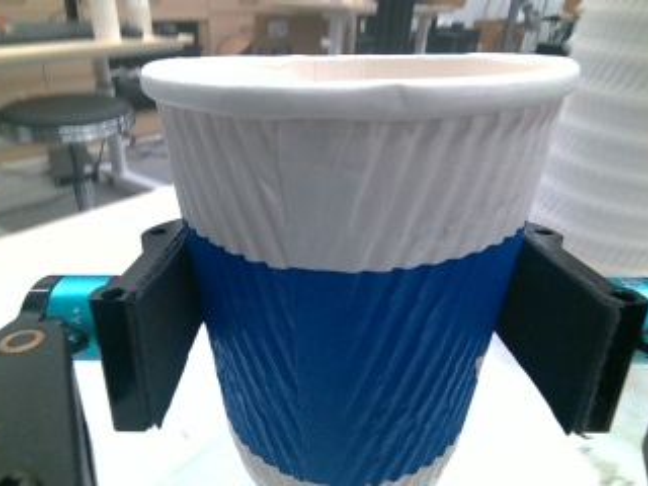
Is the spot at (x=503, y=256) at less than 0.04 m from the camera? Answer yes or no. No
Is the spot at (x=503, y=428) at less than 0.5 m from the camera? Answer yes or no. Yes
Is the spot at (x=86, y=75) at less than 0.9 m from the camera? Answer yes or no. No
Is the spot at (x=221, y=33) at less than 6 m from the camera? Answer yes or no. Yes
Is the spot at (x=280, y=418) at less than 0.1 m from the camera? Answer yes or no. Yes
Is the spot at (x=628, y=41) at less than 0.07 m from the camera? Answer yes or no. No
